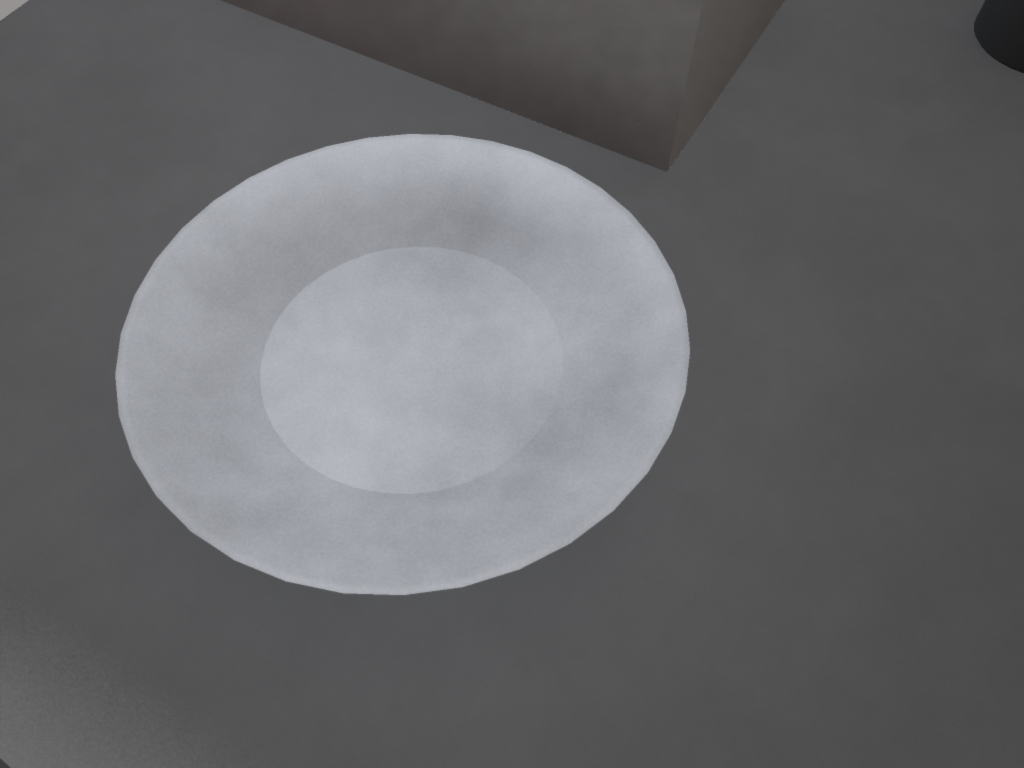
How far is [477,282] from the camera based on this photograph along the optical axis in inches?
11.84

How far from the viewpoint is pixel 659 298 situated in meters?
0.275

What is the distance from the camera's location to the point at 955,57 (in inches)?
15.01

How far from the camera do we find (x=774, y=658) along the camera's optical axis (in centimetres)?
23.2

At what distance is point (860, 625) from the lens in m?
0.238

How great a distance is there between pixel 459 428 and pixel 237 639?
0.290 feet

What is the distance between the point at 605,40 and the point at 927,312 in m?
0.151

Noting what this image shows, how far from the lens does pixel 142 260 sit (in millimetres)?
310

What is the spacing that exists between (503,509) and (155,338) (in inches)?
4.83

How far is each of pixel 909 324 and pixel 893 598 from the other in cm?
10.3

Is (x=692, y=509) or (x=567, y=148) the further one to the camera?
(x=567, y=148)

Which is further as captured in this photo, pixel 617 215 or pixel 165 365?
pixel 617 215

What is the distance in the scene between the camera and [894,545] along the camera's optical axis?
0.824ft

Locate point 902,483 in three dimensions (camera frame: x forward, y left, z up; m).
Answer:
(0.262, -0.121, -0.031)

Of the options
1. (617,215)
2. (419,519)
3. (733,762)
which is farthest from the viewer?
(617,215)

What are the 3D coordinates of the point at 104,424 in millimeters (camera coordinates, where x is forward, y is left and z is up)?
(272, 130, -13)

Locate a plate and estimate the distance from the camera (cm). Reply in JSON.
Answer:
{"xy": [402, 364], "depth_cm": 28.1}

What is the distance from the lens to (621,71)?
0.314m
